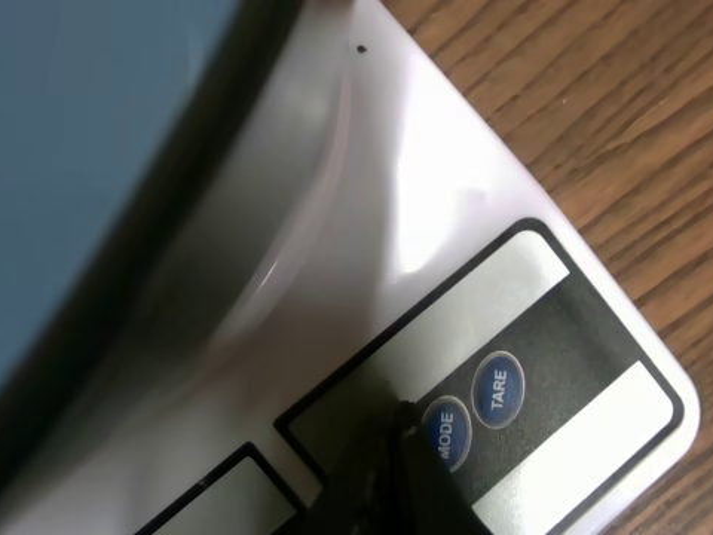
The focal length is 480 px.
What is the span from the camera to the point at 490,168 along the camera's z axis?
9.8cm

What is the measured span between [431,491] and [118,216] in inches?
3.43

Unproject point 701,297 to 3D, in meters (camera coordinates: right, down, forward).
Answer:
(0.086, 0.008, 0.112)

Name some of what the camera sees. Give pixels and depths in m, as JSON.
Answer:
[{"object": "scale", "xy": [412, 193], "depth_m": 0.098}]

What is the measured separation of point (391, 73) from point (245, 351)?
0.212 ft

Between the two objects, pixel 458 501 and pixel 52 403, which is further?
pixel 52 403

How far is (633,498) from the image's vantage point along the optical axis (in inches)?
3.78

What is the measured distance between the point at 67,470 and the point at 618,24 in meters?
0.17

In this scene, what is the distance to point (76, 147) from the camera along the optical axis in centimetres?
11.2

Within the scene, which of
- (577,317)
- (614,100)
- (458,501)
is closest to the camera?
(458,501)

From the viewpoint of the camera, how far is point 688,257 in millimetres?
114

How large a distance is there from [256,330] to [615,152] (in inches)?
3.87

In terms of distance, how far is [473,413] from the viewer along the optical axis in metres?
0.10

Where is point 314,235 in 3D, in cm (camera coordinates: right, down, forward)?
(-0.8, -0.6, 9.9)

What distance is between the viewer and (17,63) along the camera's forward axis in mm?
116

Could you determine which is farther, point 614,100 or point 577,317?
point 614,100

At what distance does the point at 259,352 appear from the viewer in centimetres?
9.8

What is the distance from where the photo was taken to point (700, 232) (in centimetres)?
11.4
